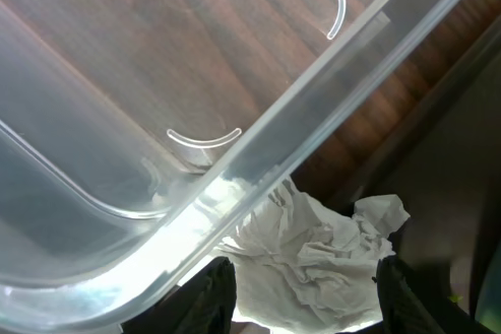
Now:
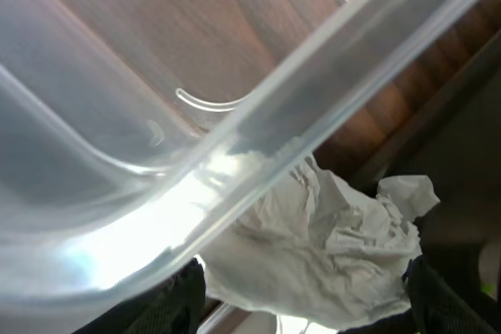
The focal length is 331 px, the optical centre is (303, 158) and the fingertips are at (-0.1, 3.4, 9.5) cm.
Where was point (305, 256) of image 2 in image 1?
[282, 270]
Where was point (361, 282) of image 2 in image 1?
[329, 292]
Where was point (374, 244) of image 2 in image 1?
[345, 256]
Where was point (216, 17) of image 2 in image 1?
[201, 64]
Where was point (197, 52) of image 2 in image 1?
[185, 95]
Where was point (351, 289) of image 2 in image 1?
[320, 299]
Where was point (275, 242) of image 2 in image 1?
[257, 258]
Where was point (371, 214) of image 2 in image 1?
[341, 230]
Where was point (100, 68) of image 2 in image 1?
[98, 114]
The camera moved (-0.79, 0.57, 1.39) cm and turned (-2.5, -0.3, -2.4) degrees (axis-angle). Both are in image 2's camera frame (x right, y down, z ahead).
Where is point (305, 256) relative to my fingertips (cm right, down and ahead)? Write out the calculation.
Same point in image 1: (282, 270)
Lens distortion: small
Corrected for the turn = (282, 270) rotated by (2.5, 0.3, 2.4) degrees = (280, 253)
Shift in x = 280 − 305 = -25 px
Pixels from centre = 280 − 303 = -23 px
Depth = (focal length × move right − pixels from centre × move ahead) / shift = (331 × (-0.79) − (-23) × 1.39) / (-25) = (-261.49 − (-31.97)) / (-25) = -229.52 / (-25) = 9.2 cm
Right of the camera = (x − centre x) × depth / focal length = (305 − 303) × 9.2 / 331 = 0.1 cm
Down from the camera = (y − centre y) × depth / focal length = (256 − 158) × 9.2 / 331 = 2.7 cm
From the fingertips = (right, down, depth) − fingertips = (0.1, 2.7, 9.2) − (-0.1, 3.4, 9.5) = (0.2, -0.7, -0.3) cm
Between the fingers? yes
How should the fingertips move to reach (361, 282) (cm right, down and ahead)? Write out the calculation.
Same point in image 1: (329, 292)
Lens distortion: small
Corrected for the turn = (329, 292) rotated by (2.5, 0.3, 2.4) degrees = (325, 277)
Shift in x = 325 − 361 = -36 px
Pixels from centre = 325 − 303 = 22 px
Depth = (focal length × move right − pixels from centre × move ahead) / shift = (331 × (-0.79) − 22 × 1.39) / (-36) = (-261.49 − 30.58) / (-36) = -292.07 / (-36) = 8.1 cm
Right of the camera = (x − centre x) × depth / focal length = (361 − 303) × 8.1 / 331 = 1.4 cm
Down from the camera = (y − centre y) × depth / focal length = (282 − 158) × 8.1 / 331 = 3.0 cm
From the fingertips = (right, down, depth) − fingertips = (1.4, 3.0, 8.1) − (-0.1, 3.4, 9.5) = (1.5, -0.4, -1.4) cm
Between the fingers? yes
